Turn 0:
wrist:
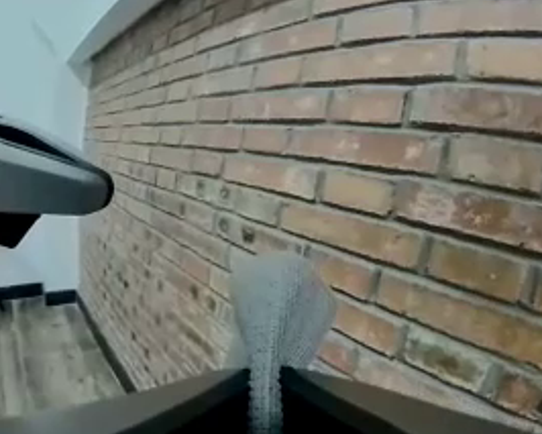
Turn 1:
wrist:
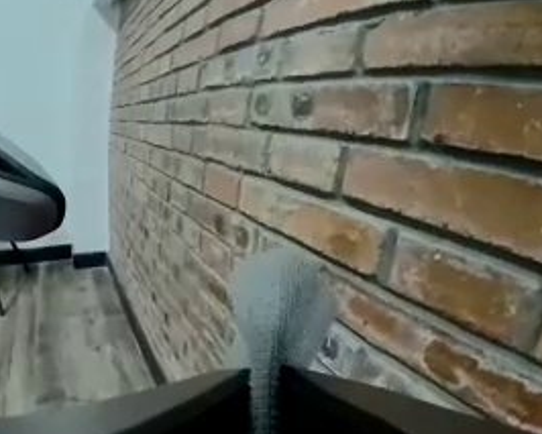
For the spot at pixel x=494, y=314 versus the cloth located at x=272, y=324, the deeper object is the spot at pixel x=494, y=314.
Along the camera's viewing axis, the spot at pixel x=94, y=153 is 148.8 cm out.
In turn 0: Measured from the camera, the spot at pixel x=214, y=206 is 63.8 cm away.
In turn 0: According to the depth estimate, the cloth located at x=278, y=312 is 9.0 cm from the camera.
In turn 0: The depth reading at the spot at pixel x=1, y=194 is 12.7 cm.
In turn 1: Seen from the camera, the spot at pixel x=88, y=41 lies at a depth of 133.0 cm.
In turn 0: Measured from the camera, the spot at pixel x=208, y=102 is 65.6 cm away.
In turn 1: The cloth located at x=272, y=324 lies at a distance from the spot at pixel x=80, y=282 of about 171.0 cm.
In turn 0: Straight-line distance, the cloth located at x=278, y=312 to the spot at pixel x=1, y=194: 14.9 cm.
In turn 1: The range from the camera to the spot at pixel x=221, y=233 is 48.0 cm.
